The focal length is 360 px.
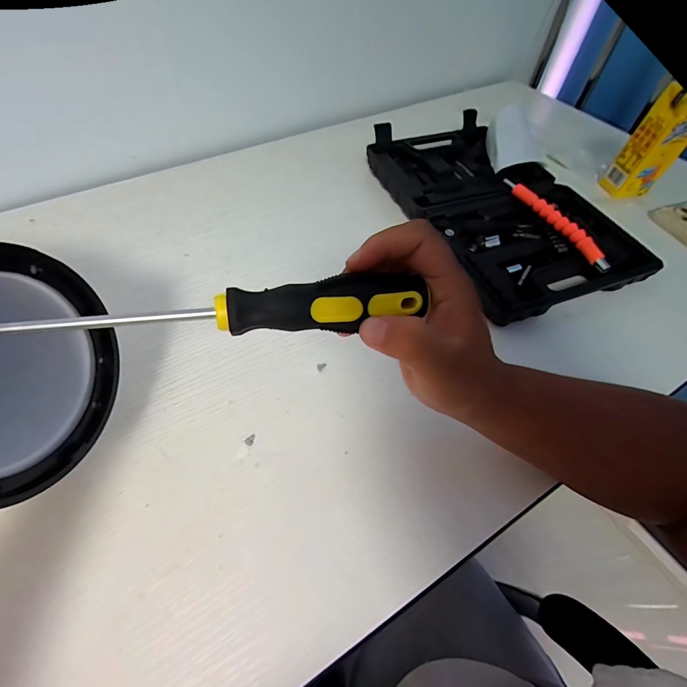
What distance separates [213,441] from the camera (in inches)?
11.73

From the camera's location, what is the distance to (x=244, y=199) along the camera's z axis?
49.6 cm

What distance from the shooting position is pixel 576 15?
74.7cm

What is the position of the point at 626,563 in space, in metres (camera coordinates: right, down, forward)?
(0.444, 0.344, 0.571)

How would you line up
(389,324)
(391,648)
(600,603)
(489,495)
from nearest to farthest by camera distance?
(389,324), (489,495), (391,648), (600,603)

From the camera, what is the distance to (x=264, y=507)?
27.3cm

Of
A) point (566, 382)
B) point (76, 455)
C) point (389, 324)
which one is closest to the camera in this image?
point (389, 324)

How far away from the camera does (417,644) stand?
365mm

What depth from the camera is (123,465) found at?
287mm

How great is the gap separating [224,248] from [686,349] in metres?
0.663

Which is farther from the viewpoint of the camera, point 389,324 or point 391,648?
point 391,648

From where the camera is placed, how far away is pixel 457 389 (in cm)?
18.3

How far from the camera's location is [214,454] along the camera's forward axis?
29.3 centimetres

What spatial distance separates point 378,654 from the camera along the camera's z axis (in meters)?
0.381

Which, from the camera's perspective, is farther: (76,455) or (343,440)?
(343,440)

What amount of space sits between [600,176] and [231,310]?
0.630 metres

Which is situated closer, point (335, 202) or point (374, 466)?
point (374, 466)

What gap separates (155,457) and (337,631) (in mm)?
183

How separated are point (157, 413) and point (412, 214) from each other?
0.359m

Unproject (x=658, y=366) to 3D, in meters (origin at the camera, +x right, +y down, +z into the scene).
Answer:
(0.519, 0.037, 0.600)

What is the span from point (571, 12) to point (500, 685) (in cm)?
110.5

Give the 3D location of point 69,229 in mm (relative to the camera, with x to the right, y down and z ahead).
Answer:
(-337, -140, 448)

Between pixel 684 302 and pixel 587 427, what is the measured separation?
36.9cm
